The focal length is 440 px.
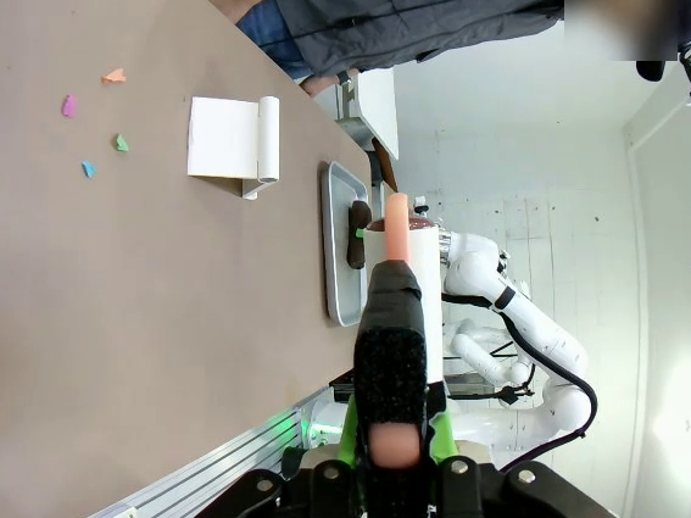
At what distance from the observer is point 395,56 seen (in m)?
0.836

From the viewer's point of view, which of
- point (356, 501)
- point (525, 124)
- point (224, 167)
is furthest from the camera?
point (525, 124)

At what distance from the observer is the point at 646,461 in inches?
112.27

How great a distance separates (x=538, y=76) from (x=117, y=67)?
2.953 meters

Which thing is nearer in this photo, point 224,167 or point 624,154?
point 224,167

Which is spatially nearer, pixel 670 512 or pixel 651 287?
pixel 670 512

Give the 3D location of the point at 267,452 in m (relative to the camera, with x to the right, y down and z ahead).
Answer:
(-0.175, 0.424, 0.903)

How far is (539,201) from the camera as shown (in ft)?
11.442

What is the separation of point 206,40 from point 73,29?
0.777 ft

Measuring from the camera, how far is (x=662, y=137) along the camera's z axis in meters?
2.494

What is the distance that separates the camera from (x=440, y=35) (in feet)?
2.549

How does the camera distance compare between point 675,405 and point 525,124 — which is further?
point 525,124

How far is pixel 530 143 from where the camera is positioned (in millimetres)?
3497

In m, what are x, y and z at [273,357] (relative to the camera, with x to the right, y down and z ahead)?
(-0.113, 0.154, 0.677)

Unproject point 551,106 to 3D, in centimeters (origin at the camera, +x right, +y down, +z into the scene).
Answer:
(157.6, -119.1, 303.6)

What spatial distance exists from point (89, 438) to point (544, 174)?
3.776 m

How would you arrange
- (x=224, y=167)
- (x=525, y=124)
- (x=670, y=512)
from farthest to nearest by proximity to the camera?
1. (x=525, y=124)
2. (x=670, y=512)
3. (x=224, y=167)

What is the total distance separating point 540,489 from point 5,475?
0.354 metres

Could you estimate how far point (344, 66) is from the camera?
0.853 meters

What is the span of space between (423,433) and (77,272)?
13.65 inches

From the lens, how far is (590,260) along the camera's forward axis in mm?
3312

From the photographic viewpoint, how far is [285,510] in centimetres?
8.9

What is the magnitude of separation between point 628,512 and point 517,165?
339.5cm
